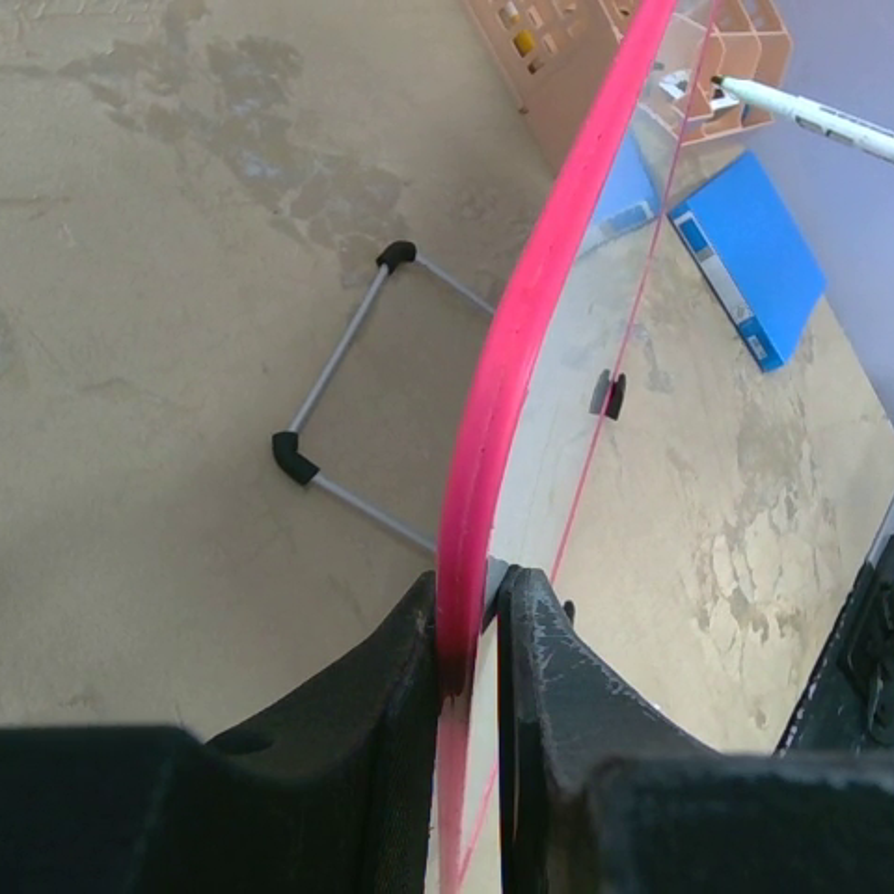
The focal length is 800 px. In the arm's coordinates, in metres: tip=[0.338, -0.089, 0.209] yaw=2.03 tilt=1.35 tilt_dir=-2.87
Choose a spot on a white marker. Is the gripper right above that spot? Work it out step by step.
White marker: at (853, 131)
Where the gripper would land: (152, 710)
Offset right in the image: about 0.153 m
Offset up in the image: about 0.206 m
Image right, in the arm's axes = (cos(yaw), sin(yaw)) = (cos(2.03), sin(2.03)) = (-0.443, 0.896)
Image up, in the arm's axes = (-sin(yaw), cos(yaw)) = (-0.896, -0.443)
Move = offset right * image right + offset up * image up = 0.153 * (-0.443, 0.896) + 0.206 * (-0.896, -0.443) = (-0.252, 0.046) m
Target = tip + move = (0.338, -0.089) + (-0.252, 0.046) = (0.086, -0.043) m
Distance to move = sqrt((-0.252)^2 + 0.046^2) = 0.256 m
Lined up (within 0.02 m)? 0.256 >= 0.02, so no
